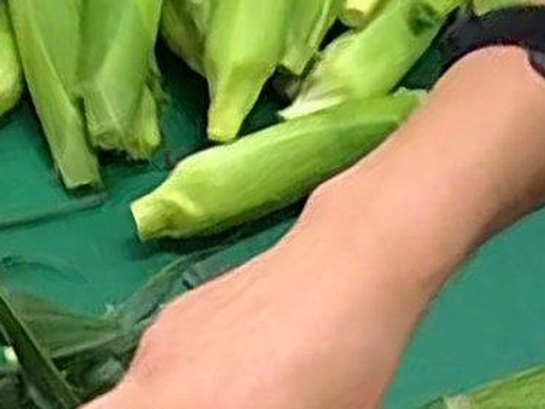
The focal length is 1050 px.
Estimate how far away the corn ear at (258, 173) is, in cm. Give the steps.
Opposite edges: (129, 207), (417, 103)
True size ≈ 21.8 cm
Size in the image = √((417 - 129)² + (207 - 103)²) = 306 px
Depth = focal length · true size / size in the image = 1050 · 21.8 / 306 = 74.8 cm
